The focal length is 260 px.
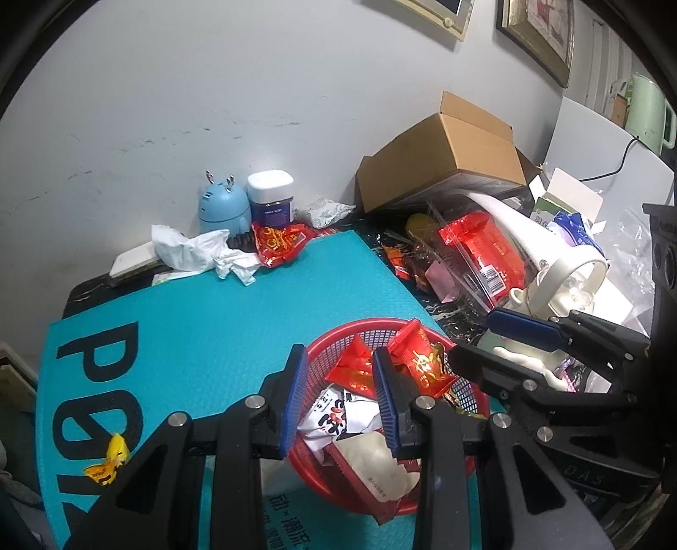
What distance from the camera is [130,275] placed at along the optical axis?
0.32 metres

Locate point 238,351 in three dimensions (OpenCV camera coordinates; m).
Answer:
(-0.110, 0.072, 0.269)

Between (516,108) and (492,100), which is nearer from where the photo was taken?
(492,100)

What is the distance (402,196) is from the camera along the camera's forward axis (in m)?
0.38

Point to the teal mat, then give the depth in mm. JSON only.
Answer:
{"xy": [210, 313], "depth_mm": 299}

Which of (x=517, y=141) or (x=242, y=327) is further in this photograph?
(x=517, y=141)

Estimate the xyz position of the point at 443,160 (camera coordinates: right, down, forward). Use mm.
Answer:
(136, -162, 285)

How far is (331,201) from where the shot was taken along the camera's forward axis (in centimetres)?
44.0

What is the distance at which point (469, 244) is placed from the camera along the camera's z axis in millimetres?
328

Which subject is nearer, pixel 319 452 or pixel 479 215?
pixel 319 452

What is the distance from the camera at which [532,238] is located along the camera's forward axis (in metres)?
0.26

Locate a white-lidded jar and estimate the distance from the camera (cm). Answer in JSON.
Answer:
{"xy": [271, 196], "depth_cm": 36.4}

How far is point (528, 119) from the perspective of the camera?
533 millimetres

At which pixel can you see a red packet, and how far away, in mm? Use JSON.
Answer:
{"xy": [276, 245], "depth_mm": 354}

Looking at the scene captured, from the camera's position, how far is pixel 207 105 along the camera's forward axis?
0.27 m

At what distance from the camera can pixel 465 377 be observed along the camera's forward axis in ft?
0.39

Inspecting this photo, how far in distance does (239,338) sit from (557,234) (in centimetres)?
51.0

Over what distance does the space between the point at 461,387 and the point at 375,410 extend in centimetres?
8.7

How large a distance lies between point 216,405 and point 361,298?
218mm

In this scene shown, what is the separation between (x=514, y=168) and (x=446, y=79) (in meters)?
0.24

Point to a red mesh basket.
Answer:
(322, 351)

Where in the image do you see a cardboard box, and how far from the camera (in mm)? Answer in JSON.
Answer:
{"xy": [448, 160], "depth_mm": 279}

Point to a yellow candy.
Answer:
(111,458)
